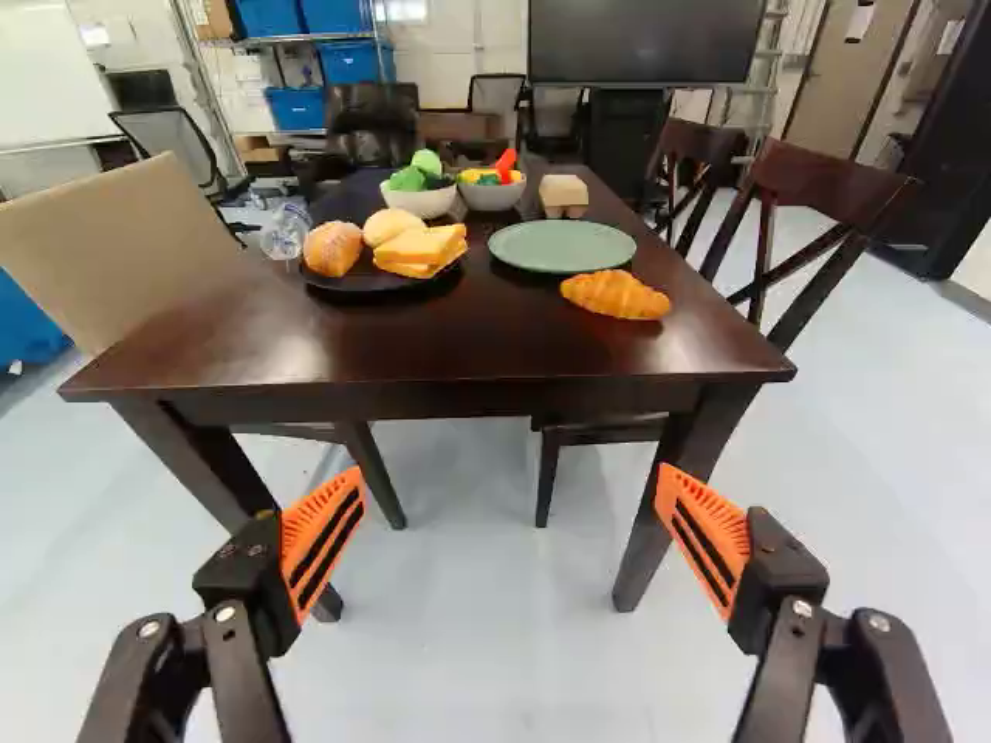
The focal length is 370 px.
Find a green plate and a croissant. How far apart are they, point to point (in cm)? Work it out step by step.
Green plate: at (552, 246), depth: about 66.0 cm
Croissant: at (607, 293), depth: about 46.1 cm
Gap in the image plane: about 14.2 cm
Depth gap = 66.0 - 46.1 = 19.9 cm
Total distance = sqrt(gap in the image plane^2 + depth gap^2) = sqrt(14.2^2 + 19.9^2) = 24.4 cm
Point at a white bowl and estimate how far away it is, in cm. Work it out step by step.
Position in the image: (428, 205)
Opposite edges: (384, 199), (452, 202)
Size in pixels = sqrt((452 - 384)^2 + (202 - 199)^2) = 68 px
Real size: about 13.9 cm
Depth = focal length * real size / size in pixels = 370 * 13.9 / 68 = 75.6 cm
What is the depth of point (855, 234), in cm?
53.7
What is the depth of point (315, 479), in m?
1.116
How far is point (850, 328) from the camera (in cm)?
184.4
